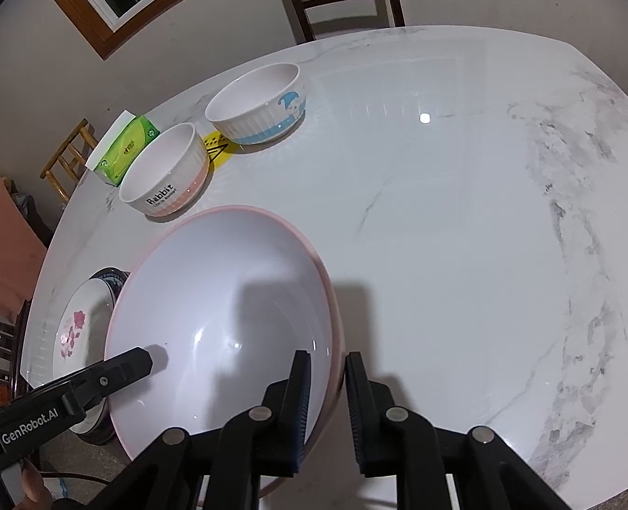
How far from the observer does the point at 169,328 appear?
0.560 feet

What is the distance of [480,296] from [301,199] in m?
0.163

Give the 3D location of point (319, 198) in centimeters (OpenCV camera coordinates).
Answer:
(0.5, -4.8, 23.9)

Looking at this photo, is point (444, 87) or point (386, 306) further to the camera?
point (444, 87)

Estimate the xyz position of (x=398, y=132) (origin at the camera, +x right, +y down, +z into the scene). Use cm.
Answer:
(8.0, -12.1, 25.0)

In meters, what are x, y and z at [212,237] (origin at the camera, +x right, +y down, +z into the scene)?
(-0.061, -0.012, 0.162)

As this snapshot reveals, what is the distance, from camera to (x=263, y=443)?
6.4 cm

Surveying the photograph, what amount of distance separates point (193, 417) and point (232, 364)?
48 millimetres

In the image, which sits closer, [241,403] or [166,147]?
[241,403]

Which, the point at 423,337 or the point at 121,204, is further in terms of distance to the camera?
the point at 121,204

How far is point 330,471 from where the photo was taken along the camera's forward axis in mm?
138

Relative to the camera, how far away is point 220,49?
888 millimetres

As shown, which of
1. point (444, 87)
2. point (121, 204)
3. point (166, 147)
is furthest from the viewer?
point (121, 204)

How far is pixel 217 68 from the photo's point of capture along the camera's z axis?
96.0 centimetres

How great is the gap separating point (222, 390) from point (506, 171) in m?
0.281

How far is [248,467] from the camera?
2.04 inches

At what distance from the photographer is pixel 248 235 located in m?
0.157

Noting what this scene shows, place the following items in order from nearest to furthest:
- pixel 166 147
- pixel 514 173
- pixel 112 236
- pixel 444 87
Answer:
pixel 514 173
pixel 444 87
pixel 166 147
pixel 112 236

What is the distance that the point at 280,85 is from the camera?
30.3 cm

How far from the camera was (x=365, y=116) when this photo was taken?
27.7cm

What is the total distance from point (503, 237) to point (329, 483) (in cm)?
20.5

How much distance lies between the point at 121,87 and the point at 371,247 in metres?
1.453

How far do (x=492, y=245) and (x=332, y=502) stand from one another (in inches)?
8.05
